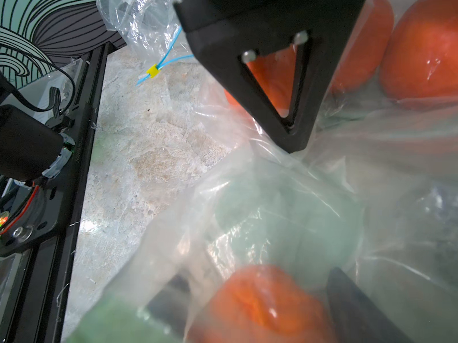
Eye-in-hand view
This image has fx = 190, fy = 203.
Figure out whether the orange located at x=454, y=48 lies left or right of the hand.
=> Right
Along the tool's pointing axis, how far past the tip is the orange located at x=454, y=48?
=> 7.0 centimeters
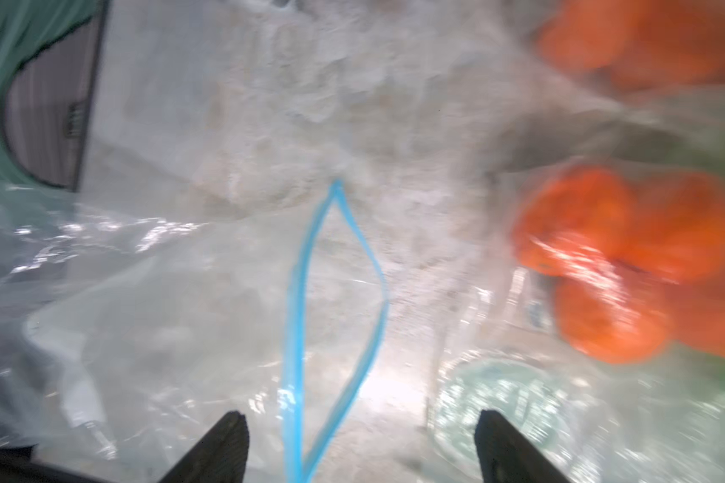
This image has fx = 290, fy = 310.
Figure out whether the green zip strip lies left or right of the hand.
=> Left
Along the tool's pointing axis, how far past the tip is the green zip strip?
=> 23.9 centimeters
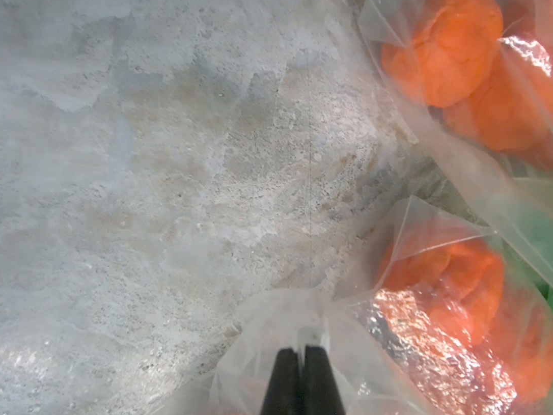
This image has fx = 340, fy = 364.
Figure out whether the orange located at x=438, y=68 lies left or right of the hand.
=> Right
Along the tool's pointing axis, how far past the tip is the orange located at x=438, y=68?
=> 12.4 centimeters
